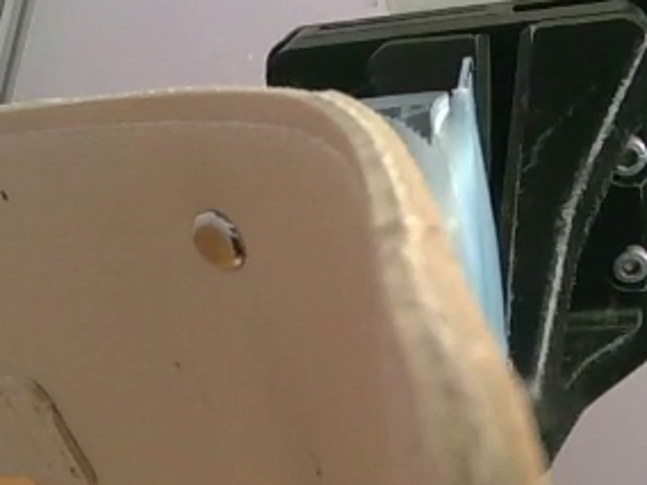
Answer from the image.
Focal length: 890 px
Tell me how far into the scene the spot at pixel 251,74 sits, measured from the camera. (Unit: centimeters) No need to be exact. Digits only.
84
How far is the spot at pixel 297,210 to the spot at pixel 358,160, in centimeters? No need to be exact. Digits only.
1
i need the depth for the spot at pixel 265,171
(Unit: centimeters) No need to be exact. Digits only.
9
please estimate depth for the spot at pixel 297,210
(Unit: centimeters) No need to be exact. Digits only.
9
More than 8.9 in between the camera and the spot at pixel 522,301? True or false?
false
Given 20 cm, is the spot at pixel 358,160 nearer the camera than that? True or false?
true
